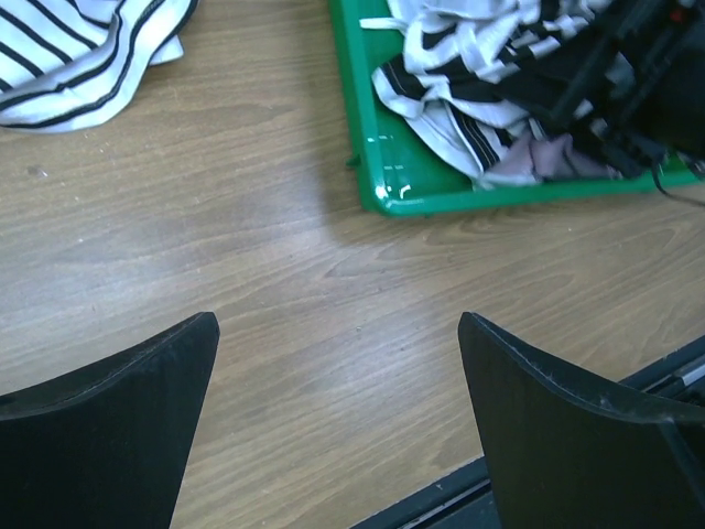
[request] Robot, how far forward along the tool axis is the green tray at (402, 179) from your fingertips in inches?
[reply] 8
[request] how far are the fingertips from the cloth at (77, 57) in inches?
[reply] 10
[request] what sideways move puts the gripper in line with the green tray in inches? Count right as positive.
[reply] +2
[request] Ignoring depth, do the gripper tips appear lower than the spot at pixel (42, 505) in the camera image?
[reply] no
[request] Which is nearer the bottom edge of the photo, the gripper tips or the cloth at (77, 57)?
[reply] the gripper tips
